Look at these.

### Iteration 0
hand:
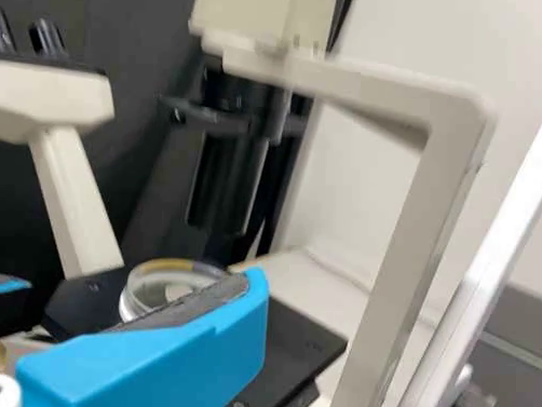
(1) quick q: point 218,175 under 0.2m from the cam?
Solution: No.
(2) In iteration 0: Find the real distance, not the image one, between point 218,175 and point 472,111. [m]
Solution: Roughly 0.161m.
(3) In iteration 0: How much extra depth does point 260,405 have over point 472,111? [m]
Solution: Roughly 0.057m.

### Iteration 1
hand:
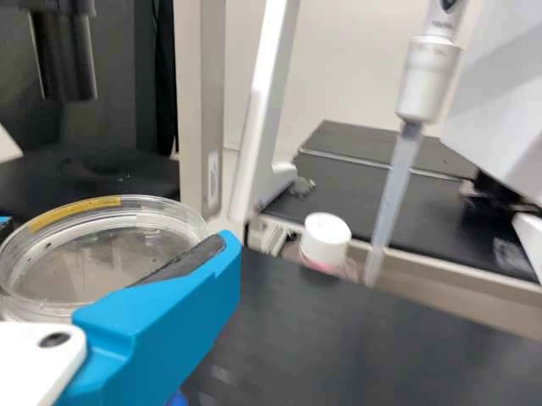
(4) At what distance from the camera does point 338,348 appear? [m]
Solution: Roughly 0.242m.
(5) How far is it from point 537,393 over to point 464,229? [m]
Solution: Roughly 0.220m.
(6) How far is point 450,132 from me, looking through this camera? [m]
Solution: Roughly 0.560m.
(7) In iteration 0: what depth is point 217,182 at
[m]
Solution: Roughly 0.330m.
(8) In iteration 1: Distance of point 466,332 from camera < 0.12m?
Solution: No.
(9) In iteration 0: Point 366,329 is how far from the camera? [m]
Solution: Roughly 0.281m.
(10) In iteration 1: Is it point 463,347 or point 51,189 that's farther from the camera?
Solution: Point 51,189.
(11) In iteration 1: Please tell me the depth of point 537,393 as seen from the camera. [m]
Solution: Roughly 0.226m.
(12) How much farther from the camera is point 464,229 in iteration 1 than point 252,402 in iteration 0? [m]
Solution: 0.126m.
